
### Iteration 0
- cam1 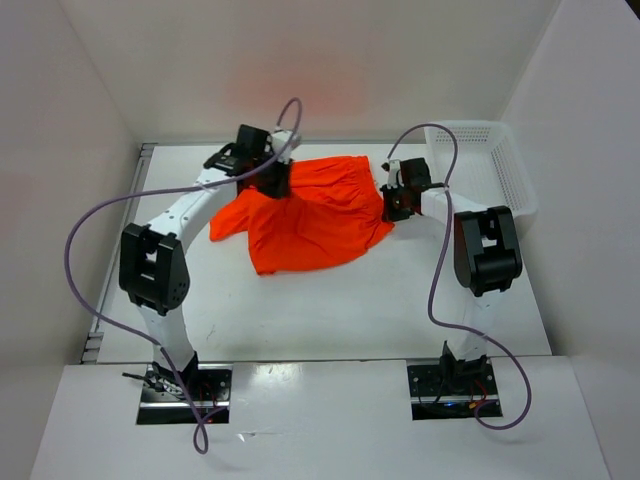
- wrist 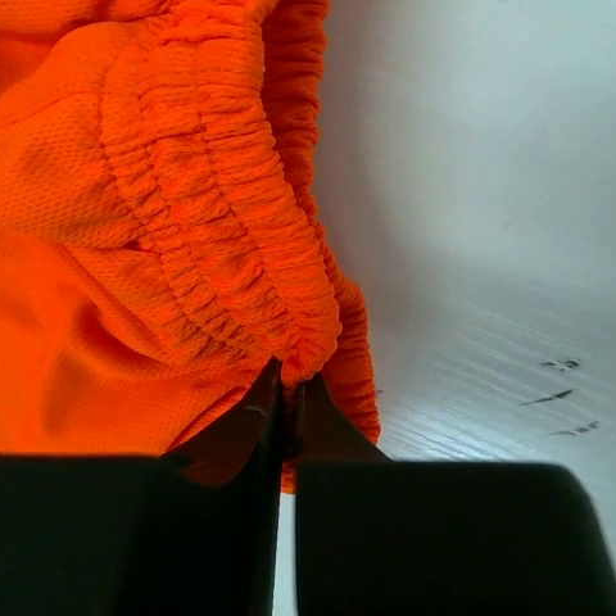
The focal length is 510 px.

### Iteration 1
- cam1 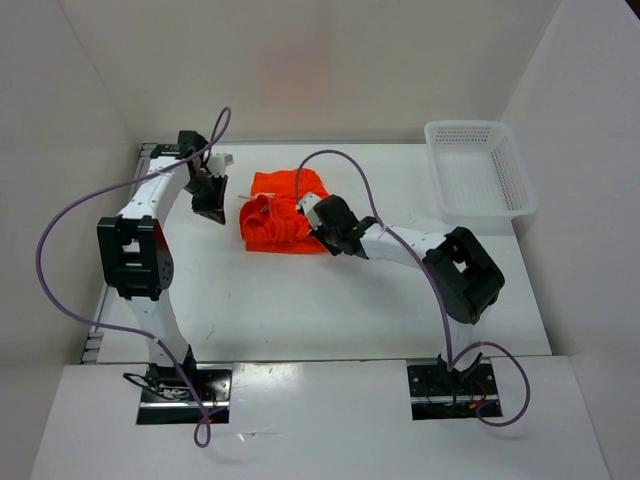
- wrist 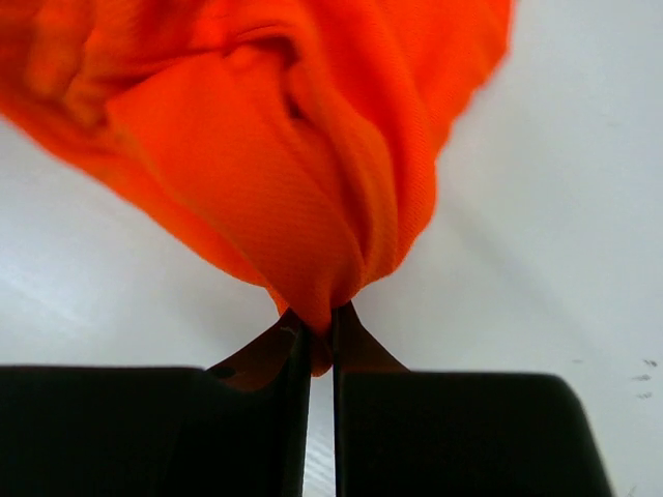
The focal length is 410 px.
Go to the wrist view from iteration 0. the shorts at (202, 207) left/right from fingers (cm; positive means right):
-2
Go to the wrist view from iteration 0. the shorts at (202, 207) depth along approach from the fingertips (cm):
2
